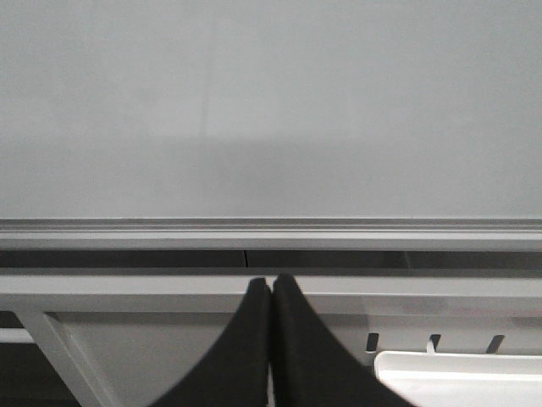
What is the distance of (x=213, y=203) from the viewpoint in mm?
291

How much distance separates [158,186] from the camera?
285 millimetres

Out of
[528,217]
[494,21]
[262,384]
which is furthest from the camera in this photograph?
[528,217]

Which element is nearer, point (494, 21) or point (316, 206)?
point (494, 21)

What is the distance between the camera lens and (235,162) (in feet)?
0.921

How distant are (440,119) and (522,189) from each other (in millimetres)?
82

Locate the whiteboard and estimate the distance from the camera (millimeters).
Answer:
(271, 103), 263 millimeters

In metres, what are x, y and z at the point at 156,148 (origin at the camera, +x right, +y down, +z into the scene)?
(-0.078, -0.030, 0.275)

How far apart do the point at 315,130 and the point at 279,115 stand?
0.026 metres

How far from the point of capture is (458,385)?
12.73 inches

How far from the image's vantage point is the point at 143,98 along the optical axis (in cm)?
26.1

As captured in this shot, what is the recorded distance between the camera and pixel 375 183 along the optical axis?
28.6cm

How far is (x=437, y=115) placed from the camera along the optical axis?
0.859ft

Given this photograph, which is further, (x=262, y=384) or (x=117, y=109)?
(x=117, y=109)

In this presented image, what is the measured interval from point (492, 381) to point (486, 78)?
231mm

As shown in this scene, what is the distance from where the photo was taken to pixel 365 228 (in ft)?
0.895

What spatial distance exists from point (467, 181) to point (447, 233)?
40 mm

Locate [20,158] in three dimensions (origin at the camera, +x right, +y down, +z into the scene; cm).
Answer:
(-16.8, -2.4, 27.7)
